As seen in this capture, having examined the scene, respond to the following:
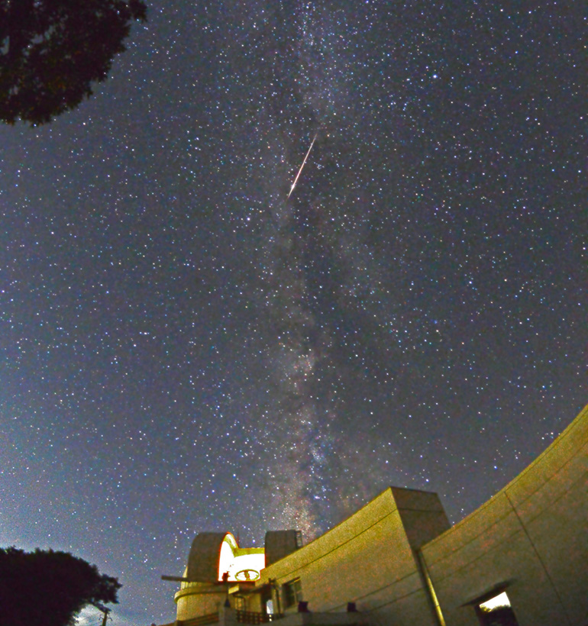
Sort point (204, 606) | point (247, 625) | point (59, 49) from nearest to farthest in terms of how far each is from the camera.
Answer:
point (59, 49) < point (247, 625) < point (204, 606)

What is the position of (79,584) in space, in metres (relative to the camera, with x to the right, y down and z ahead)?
(-12.16, 15.41, 25.39)

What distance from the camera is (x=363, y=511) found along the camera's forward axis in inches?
711

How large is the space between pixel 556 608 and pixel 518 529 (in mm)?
1912

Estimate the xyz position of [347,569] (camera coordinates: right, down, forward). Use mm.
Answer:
(2086, 10100, 17578)

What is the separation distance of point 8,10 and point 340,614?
65.0 feet

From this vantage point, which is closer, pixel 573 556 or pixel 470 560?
pixel 573 556

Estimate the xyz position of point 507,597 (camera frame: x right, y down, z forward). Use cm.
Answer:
(598, 797, 1253)

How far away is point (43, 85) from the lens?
10.5 metres

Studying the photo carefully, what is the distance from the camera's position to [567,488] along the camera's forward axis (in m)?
11.0

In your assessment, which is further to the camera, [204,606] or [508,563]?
[204,606]

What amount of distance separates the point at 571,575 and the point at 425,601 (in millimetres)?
5338

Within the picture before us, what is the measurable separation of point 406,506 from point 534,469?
19.6 ft

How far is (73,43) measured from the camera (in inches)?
412

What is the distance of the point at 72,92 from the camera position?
1079 cm

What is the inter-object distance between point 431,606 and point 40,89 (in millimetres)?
18262

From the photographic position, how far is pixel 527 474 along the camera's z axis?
41.0 feet

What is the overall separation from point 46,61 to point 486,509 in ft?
55.4

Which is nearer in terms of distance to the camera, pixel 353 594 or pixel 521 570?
pixel 521 570

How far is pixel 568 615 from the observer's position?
10.6 m

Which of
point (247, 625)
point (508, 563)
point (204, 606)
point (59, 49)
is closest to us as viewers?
point (59, 49)

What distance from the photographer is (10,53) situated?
32.7ft

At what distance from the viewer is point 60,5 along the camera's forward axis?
10.2 meters
